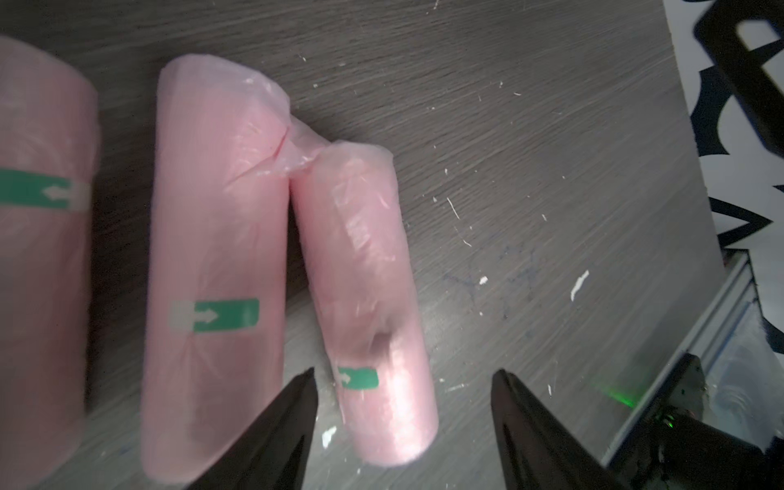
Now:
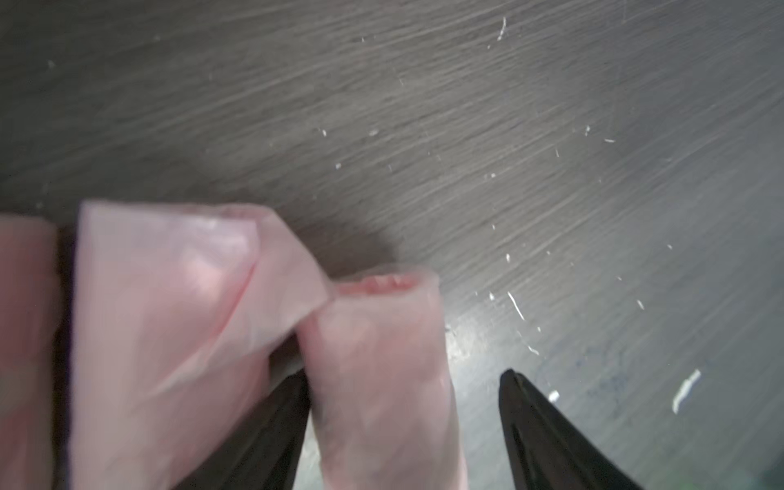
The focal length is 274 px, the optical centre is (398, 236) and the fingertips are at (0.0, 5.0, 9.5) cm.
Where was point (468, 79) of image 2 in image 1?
[412, 34]
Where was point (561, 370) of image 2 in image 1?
[488, 260]
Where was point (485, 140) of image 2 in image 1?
[426, 81]
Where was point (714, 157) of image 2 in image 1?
[592, 116]
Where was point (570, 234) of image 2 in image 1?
[491, 159]
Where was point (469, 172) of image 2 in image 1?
[415, 103]
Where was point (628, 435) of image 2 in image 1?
[539, 314]
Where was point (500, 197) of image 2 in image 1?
[438, 125]
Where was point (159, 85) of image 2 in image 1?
[172, 4]
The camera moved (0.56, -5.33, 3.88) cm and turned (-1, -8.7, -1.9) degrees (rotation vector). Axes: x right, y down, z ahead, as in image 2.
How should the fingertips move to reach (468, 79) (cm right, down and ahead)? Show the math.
In image 1: (412, 34)
Lens distortion: small, but non-square pixels can throw off triangulation
Estimated depth ≈ 13.1 cm
Right of the camera ≈ 3.3 cm
Down from the camera ≈ -7.0 cm
From the fingertips = (right, down, depth) - fingertips = (3.3, -7.0, 13.1) - (0.0, 5.0, 9.5) = (3.3, -12.0, 3.6) cm
Between the fingers? no
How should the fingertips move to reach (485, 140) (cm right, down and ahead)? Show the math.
In image 1: (426, 81)
Lens distortion: small, but non-square pixels can throw off triangulation
Estimated depth ≈ 13.5 cm
Right of the camera ≈ 4.2 cm
Down from the camera ≈ -4.4 cm
From the fingertips = (right, down, depth) - fingertips = (4.2, -4.4, 13.5) - (0.0, 5.0, 9.5) = (4.2, -9.4, 4.0) cm
Between the fingers? no
